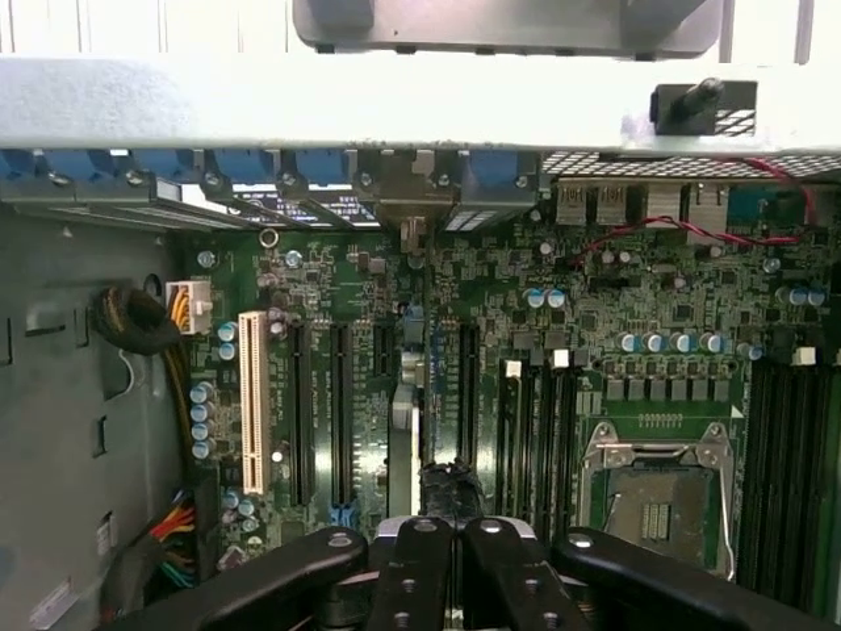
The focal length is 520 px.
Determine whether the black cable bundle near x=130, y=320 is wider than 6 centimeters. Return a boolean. False
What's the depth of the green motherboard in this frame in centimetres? 24.8 centimeters.
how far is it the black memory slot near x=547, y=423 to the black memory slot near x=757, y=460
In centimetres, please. 10.5 centimeters.
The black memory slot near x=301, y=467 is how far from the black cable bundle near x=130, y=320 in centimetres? 10.6 centimeters.
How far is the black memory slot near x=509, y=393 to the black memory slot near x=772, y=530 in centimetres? 15.2 centimeters.
